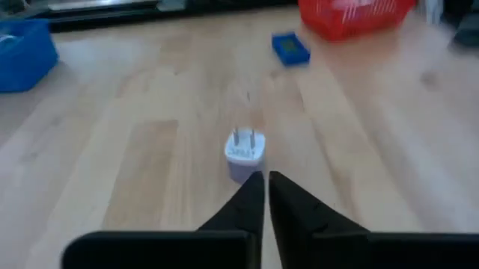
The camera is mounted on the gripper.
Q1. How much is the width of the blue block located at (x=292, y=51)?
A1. 39 millimeters.

